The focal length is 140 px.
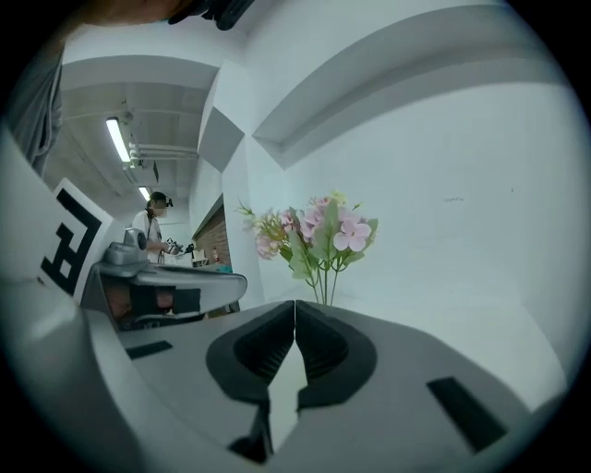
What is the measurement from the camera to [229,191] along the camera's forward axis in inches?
25.21

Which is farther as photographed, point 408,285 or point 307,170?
point 307,170

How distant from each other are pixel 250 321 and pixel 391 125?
20.33 inches

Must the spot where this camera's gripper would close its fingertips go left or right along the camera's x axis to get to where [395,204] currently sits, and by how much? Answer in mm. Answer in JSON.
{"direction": "right", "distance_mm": 275}

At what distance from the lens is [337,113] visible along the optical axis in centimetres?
39.1

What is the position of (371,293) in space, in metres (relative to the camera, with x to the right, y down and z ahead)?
(0.245, 0.191, 0.404)

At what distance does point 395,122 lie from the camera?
279 mm

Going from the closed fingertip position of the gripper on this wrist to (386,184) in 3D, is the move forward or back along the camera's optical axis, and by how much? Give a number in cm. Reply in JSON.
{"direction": "forward", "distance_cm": 23.0}

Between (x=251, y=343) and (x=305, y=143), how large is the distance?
62.3 centimetres

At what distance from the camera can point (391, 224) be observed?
0.342 meters

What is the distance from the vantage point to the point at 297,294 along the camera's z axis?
1.740 feet

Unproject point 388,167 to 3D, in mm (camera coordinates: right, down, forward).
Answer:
(254, -186, 325)

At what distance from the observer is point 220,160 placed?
2.102ft

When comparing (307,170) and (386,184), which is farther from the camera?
(307,170)

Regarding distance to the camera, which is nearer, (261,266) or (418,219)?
(418,219)

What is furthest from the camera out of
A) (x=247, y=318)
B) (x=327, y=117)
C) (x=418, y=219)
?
(x=327, y=117)

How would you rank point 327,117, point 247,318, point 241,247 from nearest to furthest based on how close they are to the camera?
1. point 247,318
2. point 327,117
3. point 241,247

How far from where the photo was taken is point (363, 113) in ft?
1.094

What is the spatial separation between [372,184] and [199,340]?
458 mm

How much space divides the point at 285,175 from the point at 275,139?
0.569ft

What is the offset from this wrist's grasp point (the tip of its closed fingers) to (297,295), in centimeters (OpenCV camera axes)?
(1.1, 18.5, 41.6)

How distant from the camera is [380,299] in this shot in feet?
1.252

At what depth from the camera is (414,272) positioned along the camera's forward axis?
31.0cm

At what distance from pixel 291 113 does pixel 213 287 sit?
58.8 cm

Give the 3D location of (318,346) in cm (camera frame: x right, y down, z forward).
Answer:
(1.3, 7.1, 7.3)

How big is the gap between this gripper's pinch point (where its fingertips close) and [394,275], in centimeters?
38.7

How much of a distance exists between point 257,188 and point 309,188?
0.203m
